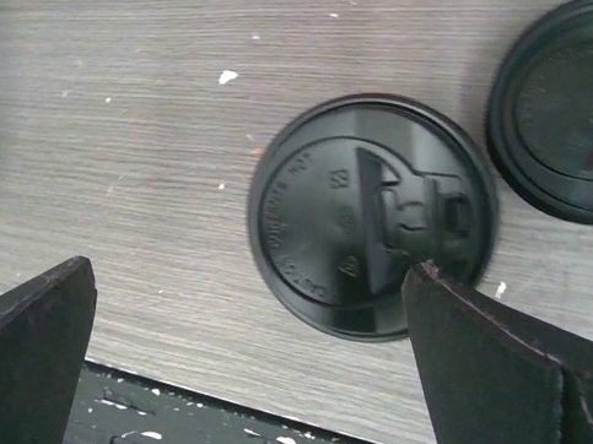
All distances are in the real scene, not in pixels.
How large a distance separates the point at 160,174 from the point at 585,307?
237 mm

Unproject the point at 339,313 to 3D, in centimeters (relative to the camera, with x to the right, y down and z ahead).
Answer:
(1.5, 3.2, 18.8)

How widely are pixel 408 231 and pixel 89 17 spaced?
259 millimetres

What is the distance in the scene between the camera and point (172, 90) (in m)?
0.312

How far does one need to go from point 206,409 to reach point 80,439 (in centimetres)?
10.3

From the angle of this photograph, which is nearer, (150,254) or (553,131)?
(553,131)

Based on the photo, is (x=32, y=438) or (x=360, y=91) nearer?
(x=32, y=438)

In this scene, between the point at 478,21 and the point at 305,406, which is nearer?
the point at 478,21

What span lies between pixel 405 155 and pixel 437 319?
6.6 cm

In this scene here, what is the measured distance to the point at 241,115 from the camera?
0.301m

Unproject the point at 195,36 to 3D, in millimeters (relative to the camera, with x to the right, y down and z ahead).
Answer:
(-59, -109, 304)

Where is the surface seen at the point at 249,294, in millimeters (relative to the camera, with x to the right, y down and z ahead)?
(-28, 42, 309)

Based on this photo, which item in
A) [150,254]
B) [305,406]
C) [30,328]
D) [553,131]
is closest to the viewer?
[30,328]

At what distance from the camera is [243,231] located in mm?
306

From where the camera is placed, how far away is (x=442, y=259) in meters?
0.175

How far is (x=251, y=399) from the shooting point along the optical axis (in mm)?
315

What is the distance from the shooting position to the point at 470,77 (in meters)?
0.264

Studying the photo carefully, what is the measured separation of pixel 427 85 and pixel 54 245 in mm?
256

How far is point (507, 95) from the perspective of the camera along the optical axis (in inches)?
9.11

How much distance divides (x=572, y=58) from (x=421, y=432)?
7.69 inches

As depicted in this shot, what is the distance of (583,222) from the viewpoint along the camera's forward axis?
225mm

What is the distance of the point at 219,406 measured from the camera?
322 mm

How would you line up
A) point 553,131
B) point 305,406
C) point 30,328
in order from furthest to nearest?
point 305,406
point 553,131
point 30,328
